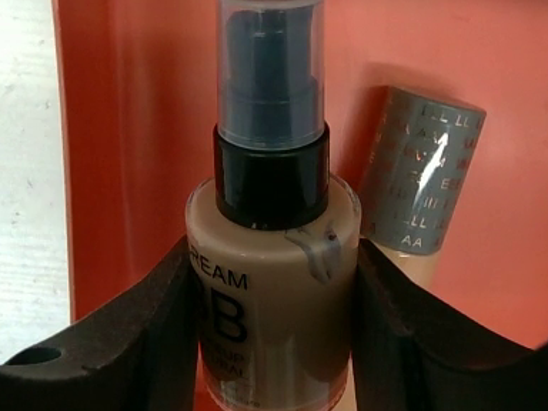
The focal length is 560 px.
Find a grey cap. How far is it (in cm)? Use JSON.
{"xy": [425, 139], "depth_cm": 16.3}
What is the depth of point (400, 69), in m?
0.182
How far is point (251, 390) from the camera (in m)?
0.117
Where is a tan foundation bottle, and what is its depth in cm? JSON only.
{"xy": [274, 223], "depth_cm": 10.6}
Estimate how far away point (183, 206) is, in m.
0.186
